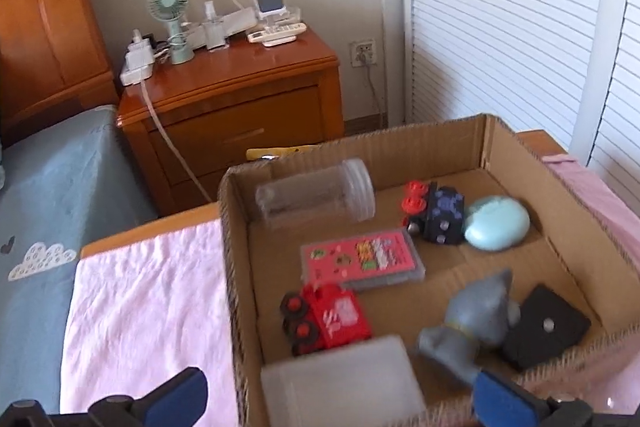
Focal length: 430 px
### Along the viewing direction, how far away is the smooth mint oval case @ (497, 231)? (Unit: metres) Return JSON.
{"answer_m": 0.318}

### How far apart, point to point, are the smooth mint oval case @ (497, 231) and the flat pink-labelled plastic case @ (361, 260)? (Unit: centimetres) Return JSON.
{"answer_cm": 10.8}

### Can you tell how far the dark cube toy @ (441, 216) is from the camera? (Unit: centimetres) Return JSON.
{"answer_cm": 32.2}

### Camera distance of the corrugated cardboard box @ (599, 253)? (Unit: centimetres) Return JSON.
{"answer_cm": 25.9}

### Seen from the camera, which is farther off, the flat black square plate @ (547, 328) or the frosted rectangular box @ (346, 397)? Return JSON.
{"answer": "flat black square plate"}

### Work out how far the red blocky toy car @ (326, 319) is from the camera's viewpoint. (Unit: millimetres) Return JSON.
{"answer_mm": 265}

